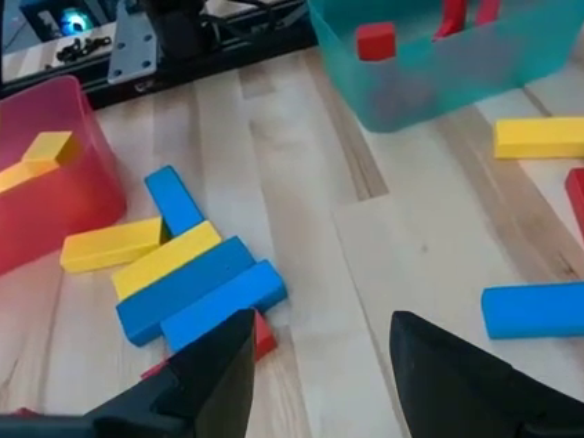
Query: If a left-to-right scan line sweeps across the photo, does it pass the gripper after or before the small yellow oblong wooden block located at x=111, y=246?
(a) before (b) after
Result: b
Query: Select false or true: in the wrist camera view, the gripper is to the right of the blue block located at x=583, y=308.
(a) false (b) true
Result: a
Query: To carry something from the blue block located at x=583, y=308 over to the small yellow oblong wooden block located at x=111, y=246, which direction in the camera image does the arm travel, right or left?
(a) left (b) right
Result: a
